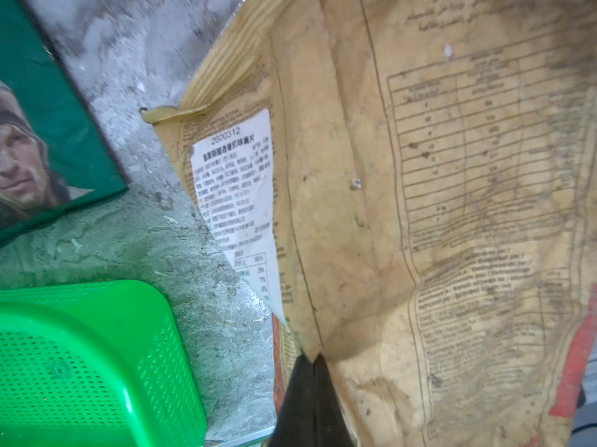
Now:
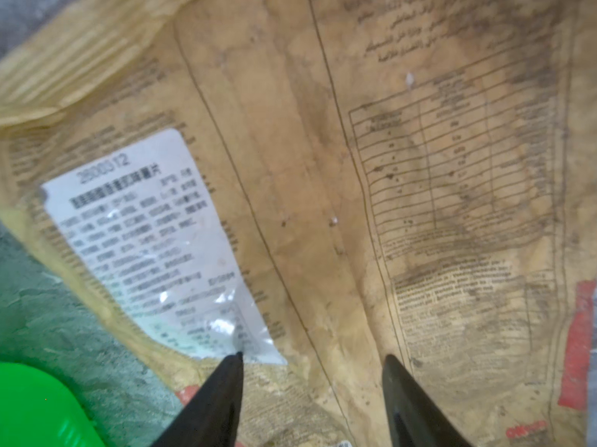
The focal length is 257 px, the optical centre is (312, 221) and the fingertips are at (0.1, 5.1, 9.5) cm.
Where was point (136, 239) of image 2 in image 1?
[228, 186]
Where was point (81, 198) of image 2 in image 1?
[209, 154]
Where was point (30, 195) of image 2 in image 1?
[186, 151]
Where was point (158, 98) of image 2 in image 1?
[264, 90]
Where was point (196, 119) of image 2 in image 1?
[276, 99]
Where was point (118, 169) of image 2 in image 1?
[233, 136]
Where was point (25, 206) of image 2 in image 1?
[183, 159]
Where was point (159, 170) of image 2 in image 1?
[253, 138]
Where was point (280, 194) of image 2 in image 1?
[307, 150]
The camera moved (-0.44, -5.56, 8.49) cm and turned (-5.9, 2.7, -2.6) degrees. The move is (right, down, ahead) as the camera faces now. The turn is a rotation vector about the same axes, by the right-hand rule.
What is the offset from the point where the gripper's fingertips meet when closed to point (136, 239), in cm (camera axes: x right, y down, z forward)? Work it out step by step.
In image 1: (228, 186)
Lens distortion: small
With the camera's turn undone = (228, 186) rotated by (5.9, -2.7, 2.6) degrees = (215, 153)
Parallax in y = 153 - 239 = -86 px
Pixels from centre = 153 - 221 = -68 px
Depth = (focal length · move down - pixels from centre · move ahead) / parallax = (257 · (-5.56) - (-68) · 8.49) / (-86) = (-1428.92 - (-577.32)) / (-86) = -851.6 / (-86) = 9.9 cm
Right of the camera = (x - centre x) · depth / focal length = (136 - 312) · 9.9 / 257 = -6.8 cm
Down from the camera = (y - centre y) · depth / focal length = (239 - 221) · 9.9 / 257 = 0.7 cm
Offset = (right, down, depth) - fingertips = (-6.8, 0.7, 9.9) - (0.1, 5.1, 9.5) = (-6.9, -4.4, 0.4) cm
Would closing now pinch that exact spot? no
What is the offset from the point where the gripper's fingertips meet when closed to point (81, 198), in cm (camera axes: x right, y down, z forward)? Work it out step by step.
In image 1: (209, 154)
Lens distortion: small
With the camera's turn undone = (209, 154) rotated by (5.9, -2.7, 2.6) degrees = (195, 118)
Parallax in x = 195 - 81 = 114 px
Pixels from centre = 195 - 312 = -117 px
Depth = (focal length · move right - pixels from centre · move ahead) / parallax = (257 · (-0.44) - (-117) · 8.49) / 114 = (-113.08 - (-993.33)) / 114 = 880.25 / 114 = 7.7 cm
Right of the camera = (x - centre x) · depth / focal length = (81 - 312) · 7.7 / 257 = -6.9 cm
Down from the camera = (y - centre y) · depth / focal length = (198 - 221) · 7.7 / 257 = -0.7 cm
Offset = (right, down, depth) - fingertips = (-6.9, -0.7, 7.7) - (0.1, 5.1, 9.5) = (-7.0, -5.8, -1.8) cm
Would closing now pinch that exact spot? no
